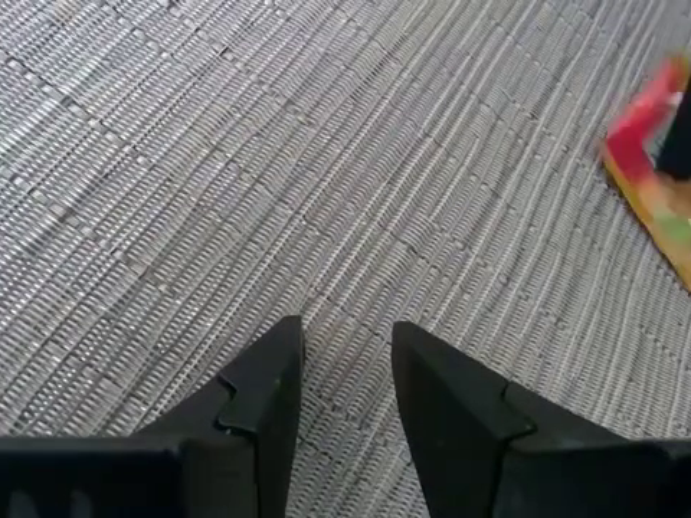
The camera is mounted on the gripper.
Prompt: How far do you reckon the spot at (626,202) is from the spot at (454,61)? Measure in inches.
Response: 3.6 inches.

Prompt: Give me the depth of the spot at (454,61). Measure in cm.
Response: 17.9 centimetres.

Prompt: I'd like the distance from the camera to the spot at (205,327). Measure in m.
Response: 0.125 metres.

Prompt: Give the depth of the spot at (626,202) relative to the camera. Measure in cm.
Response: 19.7 centimetres.

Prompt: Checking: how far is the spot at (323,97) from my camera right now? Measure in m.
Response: 0.154 metres.

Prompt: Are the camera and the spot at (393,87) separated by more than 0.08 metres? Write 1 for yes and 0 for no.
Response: 1

